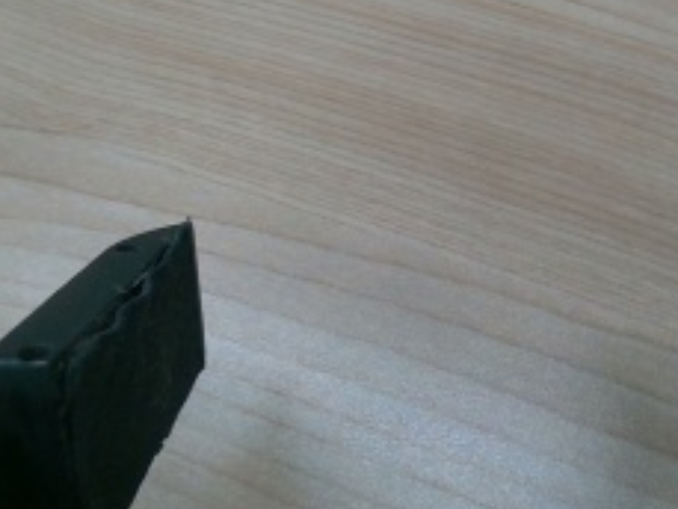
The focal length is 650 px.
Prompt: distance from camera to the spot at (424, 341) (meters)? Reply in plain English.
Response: The spot at (424, 341) lies at roughly 0.124 m from the camera.

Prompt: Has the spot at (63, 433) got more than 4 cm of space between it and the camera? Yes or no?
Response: yes

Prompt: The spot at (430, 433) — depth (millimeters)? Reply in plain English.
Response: From the lens, the spot at (430, 433) is about 117 mm away.

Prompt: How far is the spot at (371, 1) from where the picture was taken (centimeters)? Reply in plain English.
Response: The spot at (371, 1) sits 16.8 cm from the camera.

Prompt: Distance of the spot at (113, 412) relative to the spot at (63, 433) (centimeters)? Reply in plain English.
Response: Taking depth into account, the spot at (63, 433) and the spot at (113, 412) are 0.8 cm apart.

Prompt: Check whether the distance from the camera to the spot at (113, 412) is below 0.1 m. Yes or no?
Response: yes

